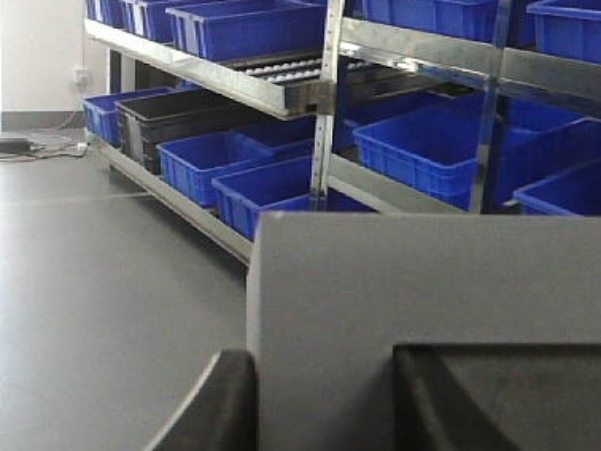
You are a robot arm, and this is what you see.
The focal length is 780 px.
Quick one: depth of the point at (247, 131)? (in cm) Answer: 322 cm.
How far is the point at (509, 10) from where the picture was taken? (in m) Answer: 1.69 m.
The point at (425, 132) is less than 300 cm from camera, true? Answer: Yes.
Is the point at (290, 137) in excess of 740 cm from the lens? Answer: No.
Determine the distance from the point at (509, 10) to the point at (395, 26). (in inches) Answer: 16 in.
